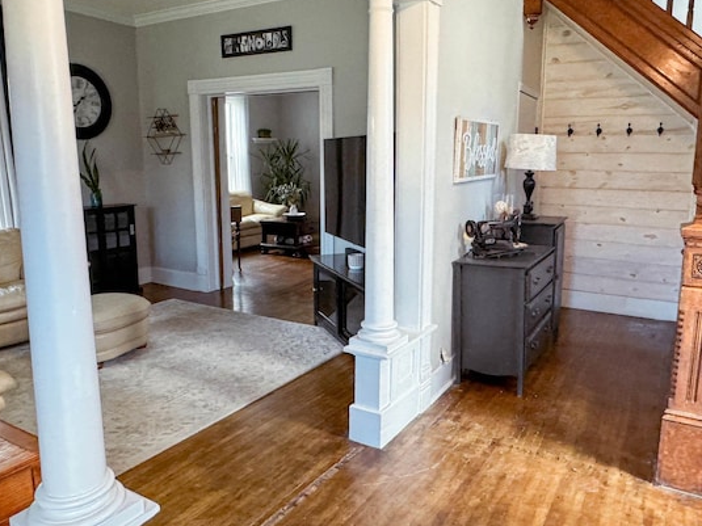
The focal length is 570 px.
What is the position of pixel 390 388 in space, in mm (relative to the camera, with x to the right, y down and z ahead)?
(198, 630, 2867)

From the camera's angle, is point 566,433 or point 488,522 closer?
point 488,522

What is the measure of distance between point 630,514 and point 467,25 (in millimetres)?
2664

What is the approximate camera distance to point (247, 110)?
29.9 ft

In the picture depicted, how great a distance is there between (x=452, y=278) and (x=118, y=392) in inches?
82.9

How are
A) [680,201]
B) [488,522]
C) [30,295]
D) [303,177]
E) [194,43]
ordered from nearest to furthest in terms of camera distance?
1. [30,295]
2. [488,522]
3. [680,201]
4. [194,43]
5. [303,177]

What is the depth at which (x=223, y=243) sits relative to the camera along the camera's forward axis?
6.08m

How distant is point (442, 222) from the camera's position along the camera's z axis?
3253 mm

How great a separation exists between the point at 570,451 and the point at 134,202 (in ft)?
16.5

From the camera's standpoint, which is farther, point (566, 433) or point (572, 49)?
point (572, 49)

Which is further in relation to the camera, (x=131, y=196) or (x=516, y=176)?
(x=131, y=196)

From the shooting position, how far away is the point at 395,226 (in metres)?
3.02

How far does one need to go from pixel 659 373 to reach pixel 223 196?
4.33 m

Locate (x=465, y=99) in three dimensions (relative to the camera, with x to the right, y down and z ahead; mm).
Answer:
(681, -978, 3371)

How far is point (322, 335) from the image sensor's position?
14.7ft

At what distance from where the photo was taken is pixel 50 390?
1.43 meters

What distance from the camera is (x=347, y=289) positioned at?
415 centimetres

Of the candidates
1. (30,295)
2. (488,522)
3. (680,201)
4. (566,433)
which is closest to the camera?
(30,295)

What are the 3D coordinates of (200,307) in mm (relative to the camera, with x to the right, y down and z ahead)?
(-1391, 411, 5316)

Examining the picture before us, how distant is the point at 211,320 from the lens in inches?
193

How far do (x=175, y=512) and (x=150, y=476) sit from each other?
1.07ft

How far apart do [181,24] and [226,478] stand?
454 cm

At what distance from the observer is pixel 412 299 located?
3063 mm
